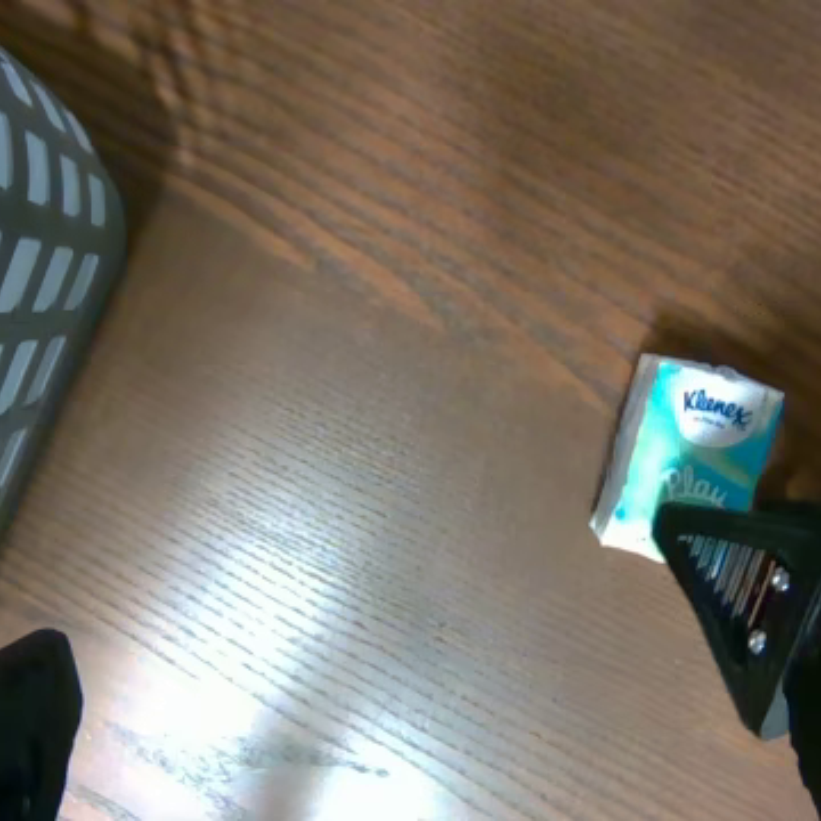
How far left/right must the TCP travel to sit in line with the teal Kleenex tissue pack? Roughly is fine.
Right: 0.10 meters.
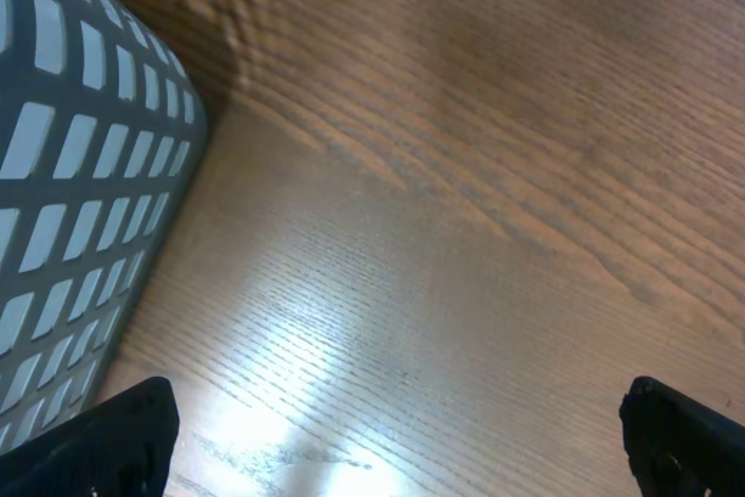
How far left/right must the TCP travel to sit in line with the grey basket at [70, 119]? Roughly is fine.
Left: 0.11 meters.
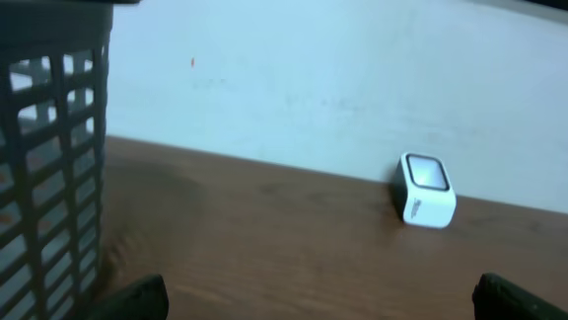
How far left/right must the TCP travel to sit in line with the grey basket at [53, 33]? Roughly is fine.
Left: 0.14 meters.
